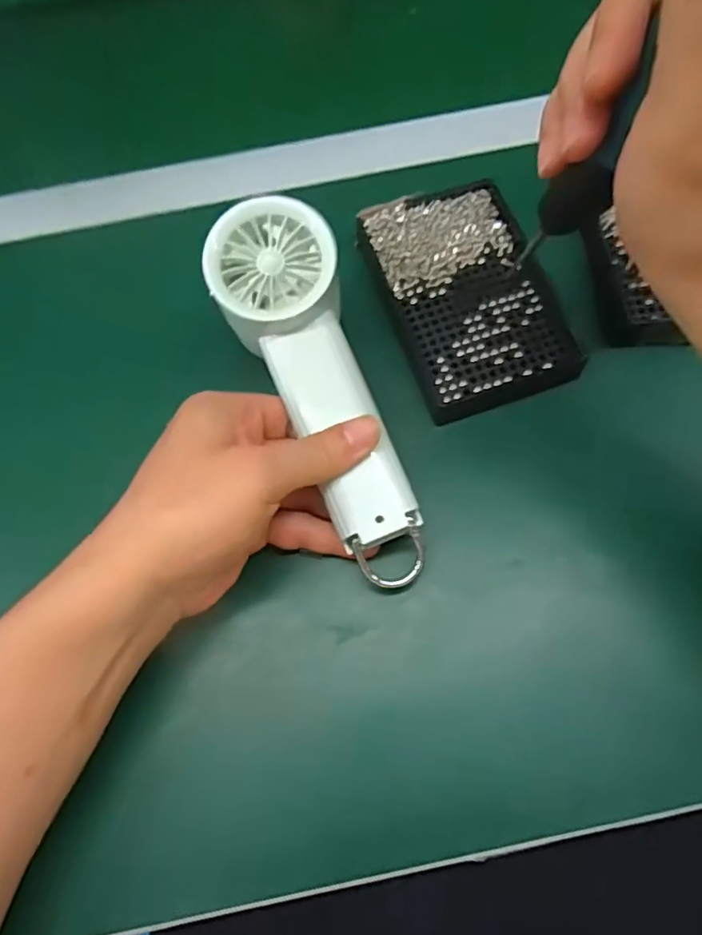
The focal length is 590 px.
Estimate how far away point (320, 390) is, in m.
0.274
